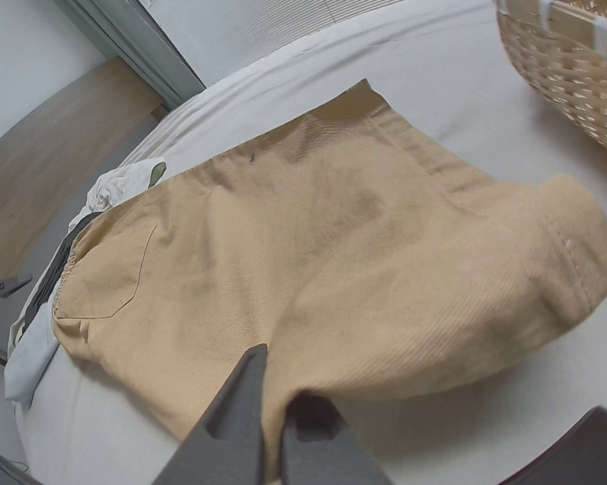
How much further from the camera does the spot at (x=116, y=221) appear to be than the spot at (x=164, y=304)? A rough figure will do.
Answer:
roughly 0.10 m
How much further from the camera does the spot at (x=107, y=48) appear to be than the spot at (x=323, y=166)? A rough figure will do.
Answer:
roughly 0.58 m
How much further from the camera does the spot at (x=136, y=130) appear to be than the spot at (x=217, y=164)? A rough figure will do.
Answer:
roughly 0.75 m
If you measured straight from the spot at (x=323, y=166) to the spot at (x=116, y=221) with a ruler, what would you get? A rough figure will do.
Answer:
roughly 0.26 m
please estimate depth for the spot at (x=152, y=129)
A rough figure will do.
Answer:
roughly 1.05 m
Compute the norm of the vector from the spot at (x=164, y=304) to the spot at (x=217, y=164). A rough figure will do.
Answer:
roughly 0.14 m
